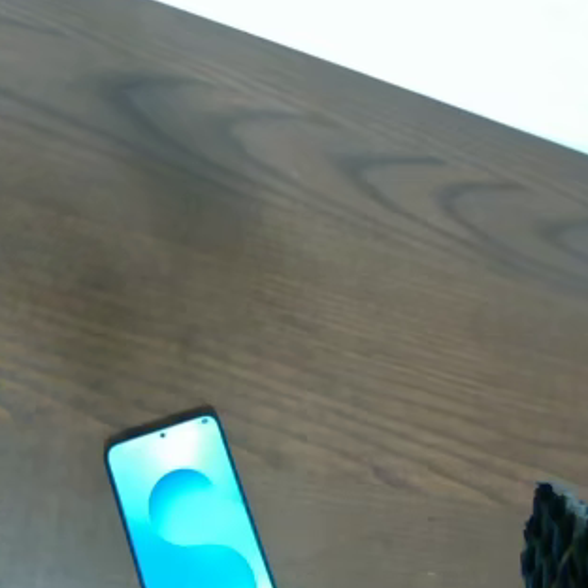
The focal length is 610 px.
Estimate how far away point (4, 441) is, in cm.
36.5
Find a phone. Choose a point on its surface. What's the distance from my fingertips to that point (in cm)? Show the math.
Where the fingertips would meet: at (245, 528), depth ≈ 9.5 cm
Phone: at (174, 477), depth ≈ 37.7 cm
Ahead = object depth − fingertip depth = 37.7 − 9.5 = 28.2 cm
Right of the fingertips ≈ -4.7 cm
Down from the fingertips ≈ 6.9 cm
Total distance = √(ahead² + right² + down²) = √(28.2² + (-4.7)² + 6.9²) = 29.4 cm
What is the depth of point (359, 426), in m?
0.437
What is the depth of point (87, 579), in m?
0.354
